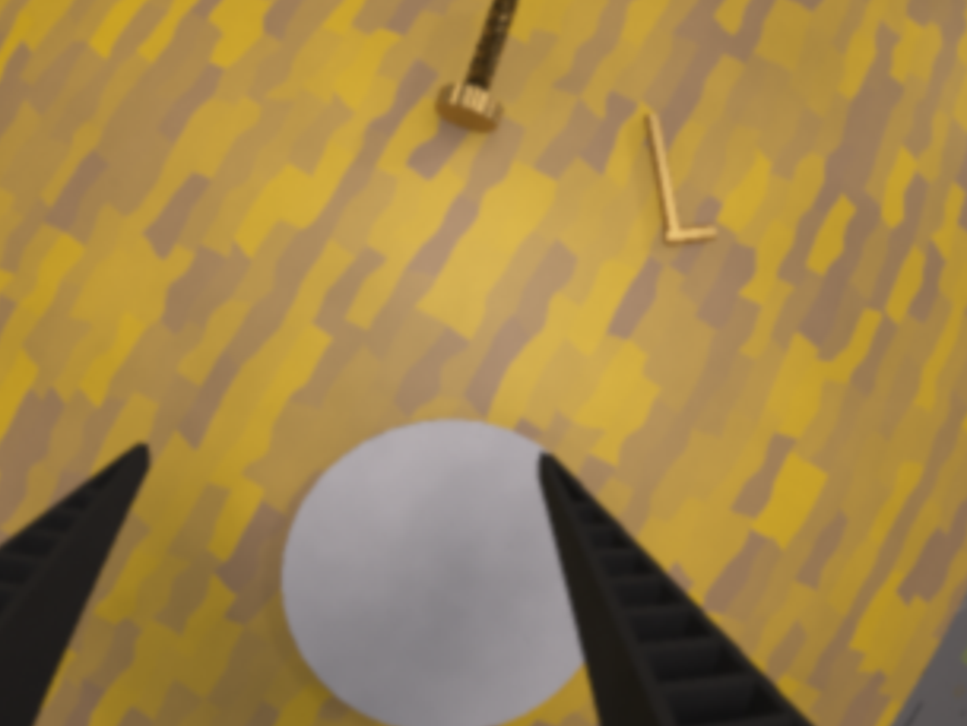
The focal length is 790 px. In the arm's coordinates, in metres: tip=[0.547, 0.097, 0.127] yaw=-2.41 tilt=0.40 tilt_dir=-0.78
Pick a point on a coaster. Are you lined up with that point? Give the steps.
Coaster: at (432, 578)
Where the gripper would land: (361, 441)
Gap right in the picture ~ 0.020 m
Gap up in the picture ~ -0.039 m
Picture right, in the arm's axes = (cos(yaw), sin(yaw)) = (cos(-2.41), sin(-2.41)) = (-0.744, -0.668)
Picture up, in the arm's axes = (-sin(yaw), cos(yaw)) = (0.668, -0.744)
Move = gap right * picture right + gap up * picture up = 0.020 * (-0.744, -0.668) + (-0.039) * (0.668, -0.744) = (-0.041, 0.016) m
Goal = tip + move = (0.547, 0.097) + (-0.041, 0.016) = (0.506, 0.113) m
Length of the move = sqrt((-0.041)**2 + 0.016**2) = 0.044 m
Lined up (within 0.02 m)? 0.044 >= 0.02, so no
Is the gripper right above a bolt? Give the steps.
Bolt: at (473, 96)
Where the gripper would land: (361, 441)
Gap right in the picture ~ 0.030 m
Gap up in the picture ~ 0.095 m
Picture right, in the arm's axes = (cos(yaw), sin(yaw)) = (cos(-2.41), sin(-2.41)) = (-0.744, -0.668)
Picture up, in the arm's axes = (-sin(yaw), cos(yaw)) = (0.668, -0.744)
Move = gap right * picture right + gap up * picture up = 0.030 * (-0.744, -0.668) + 0.095 * (0.668, -0.744) = (0.041, -0.091) m
Goal = tip + move = (0.547, 0.097) + (0.041, -0.091) = (0.588, 0.006) m
Length of the move = sqrt(0.041**2 + (-0.091)**2) = 0.100 m
Lined up (within 0.02 m)? 0.100 >= 0.02, so no
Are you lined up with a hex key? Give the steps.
Hex key: at (667, 191)
Where the gripper would land: (361, 441)
Gap right in the picture ~ 0.090 m
Gap up in the picture ~ 0.073 m
Picture right, in the arm's axes = (cos(yaw), sin(yaw)) = (cos(-2.41), sin(-2.41)) = (-0.744, -0.668)
Picture up, in the arm's axes = (-sin(yaw), cos(yaw)) = (0.668, -0.744)
Move = gap right * picture right + gap up * picture up = 0.090 * (-0.744, -0.668) + 0.073 * (0.668, -0.744) = (-0.018, -0.114) m
Goal = tip + move = (0.547, 0.097) + (-0.018, -0.114) = (0.529, -0.017) m
Length of the move = sqrt((-0.018)**2 + (-0.114)**2) = 0.115 m
Lined up (within 0.02 m)? 0.115 >= 0.02, so no
